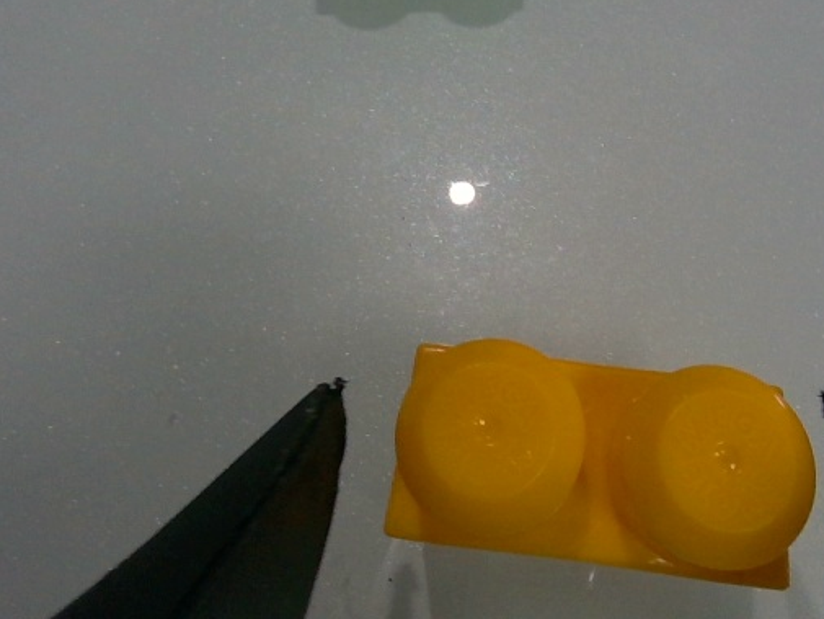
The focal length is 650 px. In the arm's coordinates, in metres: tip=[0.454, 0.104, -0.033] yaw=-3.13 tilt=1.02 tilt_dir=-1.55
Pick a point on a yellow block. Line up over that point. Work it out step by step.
Yellow block: at (599, 464)
Where the gripper would land: (565, 374)
Error right in the image ≈ 0.005 m
Error up in the image ≈ -0.014 m
Image right, in the arm's axes = (cos(yaw), sin(yaw)) = (cos(-3.13), sin(-3.13)) = (-1.000, -0.012)
Image up, in the arm's axes = (-sin(yaw), cos(yaw)) = (0.012, -1.000)
Move = error right · image right + error up · image up = 0.005 · (-1.000, -0.012) + (-0.014) · (0.012, -1.000) = (-0.005, 0.014) m
Target = tip + move = (0.454, 0.104) + (-0.005, 0.014) = (0.449, 0.118) m
Distance to move = √((-0.005)² + 0.014²) = 0.015 m
Lined up already (within 0.02 m)? 0.015 < 0.02, so yes
